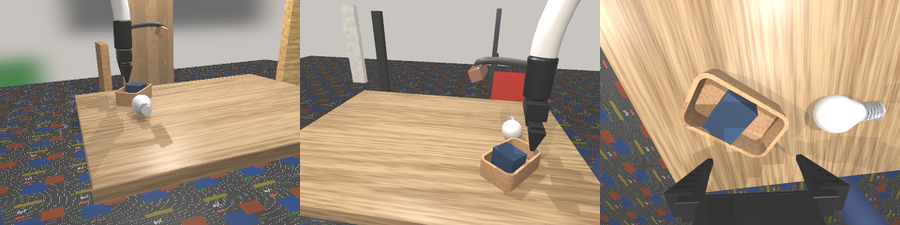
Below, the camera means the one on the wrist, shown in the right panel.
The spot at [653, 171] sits 1.28 m from the camera.
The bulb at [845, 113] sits 0.16 m from the camera.
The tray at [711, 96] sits 0.19 m from the camera.
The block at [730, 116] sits 0.15 m from the camera.
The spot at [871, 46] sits 0.17 m from the camera.
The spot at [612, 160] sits 1.22 m from the camera.
